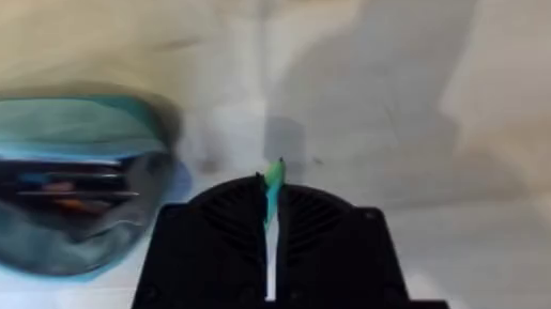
Q: From the camera's point of view, is the open pouch at (40, 182) more than 10 cm away? Yes or no?
A: yes
Q: Camera-to-surface at (198, 176) range?
A: about 28.7 cm
Q: Which of the surface at (529, 63) and the surface at (320, 149) is at the greater distance from the camera?
A: the surface at (320, 149)
Q: From this vantage point, how far off is the surface at (161, 71)?
A: about 26.4 cm
Q: Estimate depth: the surface at (332, 74).
A: about 24.1 cm
Q: In this photo, does the surface at (214, 24) lie less than 10 cm from the point the shot was taken from? Yes or no?
A: no
Q: how far away is the surface at (398, 64) from the camera in this shot
A: about 23.1 cm
Q: How far does the open pouch at (40, 182) sit from the surface at (398, 64)?
A: about 25.0 cm
